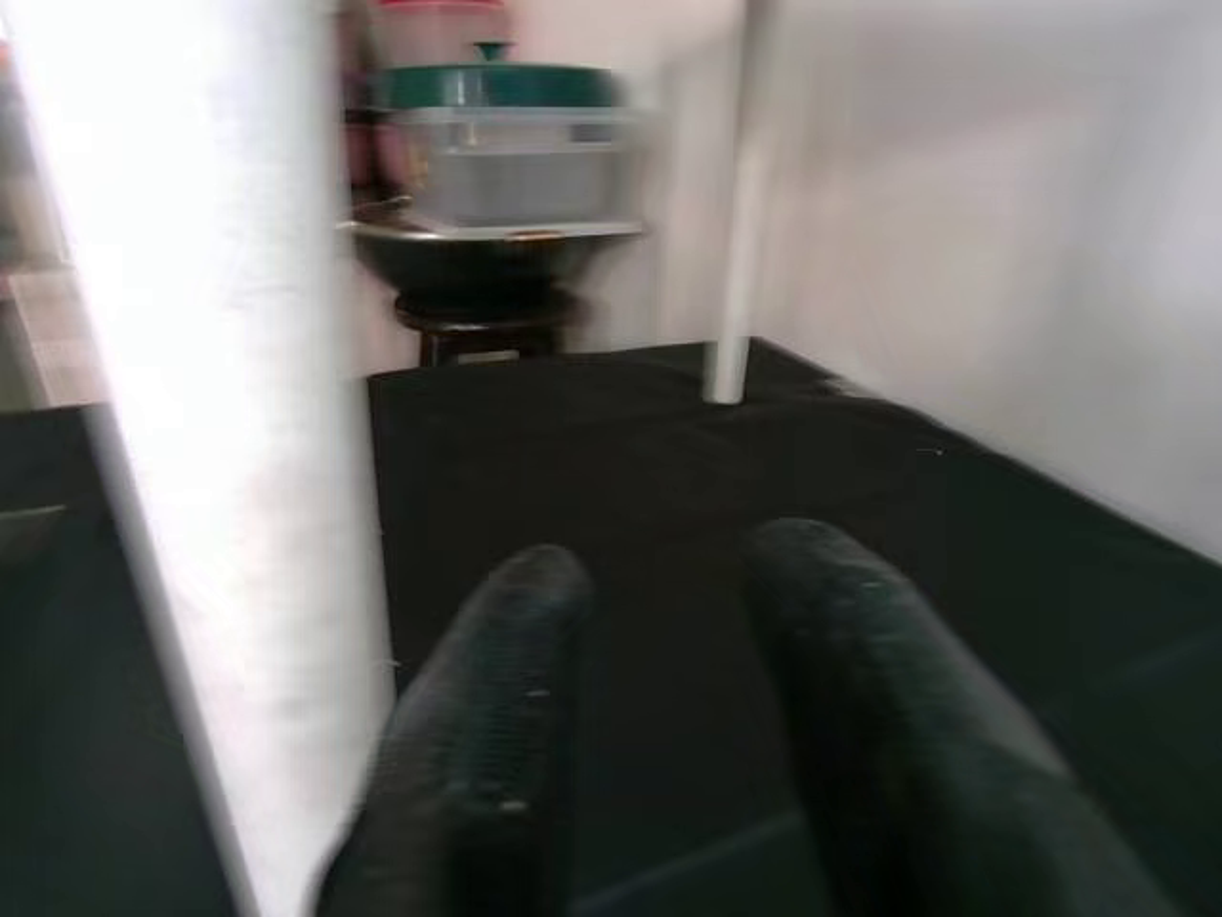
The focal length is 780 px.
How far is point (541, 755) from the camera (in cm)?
6.2
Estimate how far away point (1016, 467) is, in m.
0.628
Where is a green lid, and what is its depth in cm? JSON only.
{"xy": [455, 85], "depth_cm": 85.9}
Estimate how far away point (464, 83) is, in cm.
85.8
